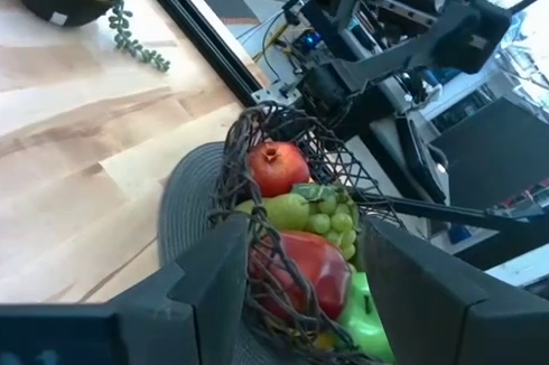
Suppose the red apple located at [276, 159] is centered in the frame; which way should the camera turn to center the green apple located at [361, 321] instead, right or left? Right.
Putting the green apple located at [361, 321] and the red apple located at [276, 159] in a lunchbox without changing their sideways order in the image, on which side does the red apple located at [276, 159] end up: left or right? Left.
